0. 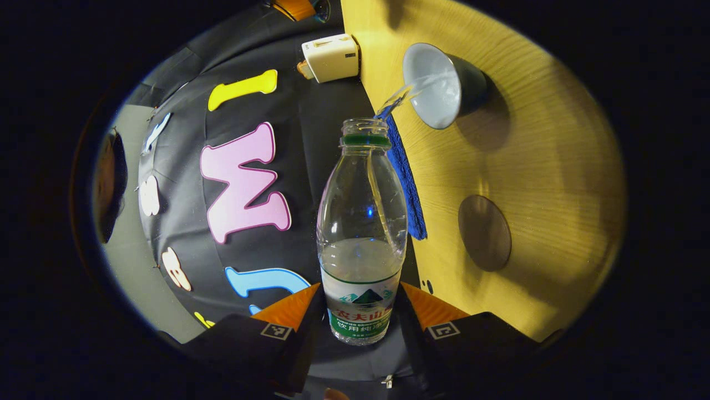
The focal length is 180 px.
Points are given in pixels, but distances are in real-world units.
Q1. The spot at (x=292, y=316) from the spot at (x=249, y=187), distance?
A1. 0.441 meters

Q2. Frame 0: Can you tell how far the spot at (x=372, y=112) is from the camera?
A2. Around 0.481 meters.

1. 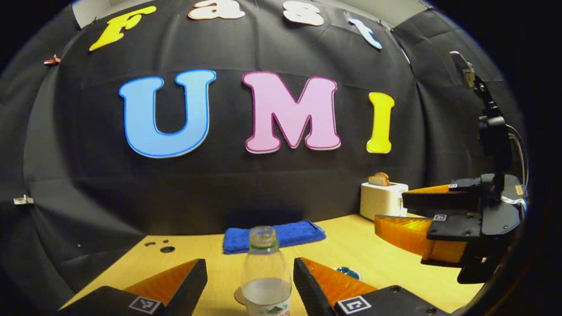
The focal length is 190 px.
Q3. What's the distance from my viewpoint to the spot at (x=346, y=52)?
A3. Around 0.643 meters.

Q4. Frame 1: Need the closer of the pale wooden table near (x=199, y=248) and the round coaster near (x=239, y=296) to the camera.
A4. The nearer one is the round coaster.

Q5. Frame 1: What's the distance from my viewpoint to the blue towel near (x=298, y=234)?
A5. Roughly 0.529 meters from the viewpoint.

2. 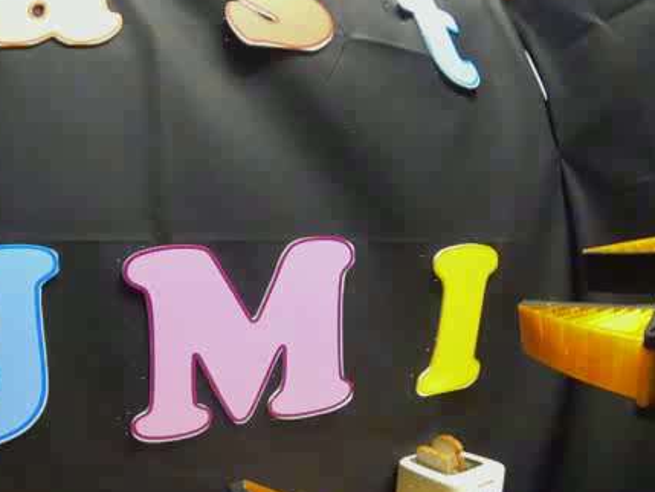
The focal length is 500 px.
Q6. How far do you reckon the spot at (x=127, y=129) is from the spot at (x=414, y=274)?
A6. Estimated: 0.500 meters.

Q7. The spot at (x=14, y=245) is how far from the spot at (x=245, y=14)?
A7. I'd say 0.550 meters.

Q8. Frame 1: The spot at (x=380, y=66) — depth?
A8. Depth: 0.702 meters.

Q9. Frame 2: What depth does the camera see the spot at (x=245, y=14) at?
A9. Maybe 0.728 meters.

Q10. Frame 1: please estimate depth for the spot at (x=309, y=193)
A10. 0.643 meters.

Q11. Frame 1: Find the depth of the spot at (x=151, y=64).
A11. I'd say 0.425 meters.

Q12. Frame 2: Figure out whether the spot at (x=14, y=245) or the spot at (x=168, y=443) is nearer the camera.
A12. That's the spot at (x=14, y=245).

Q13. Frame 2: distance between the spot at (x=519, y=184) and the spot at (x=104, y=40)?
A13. Around 0.822 meters, point to point.

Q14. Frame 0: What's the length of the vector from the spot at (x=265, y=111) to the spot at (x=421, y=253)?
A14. Close to 0.635 meters.

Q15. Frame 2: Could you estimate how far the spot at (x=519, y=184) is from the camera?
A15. 0.971 meters or so.

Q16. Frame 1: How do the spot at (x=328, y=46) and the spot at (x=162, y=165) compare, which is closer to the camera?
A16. The spot at (x=162, y=165), I think.

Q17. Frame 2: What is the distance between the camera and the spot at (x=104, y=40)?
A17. Roughly 0.596 meters from the viewpoint.

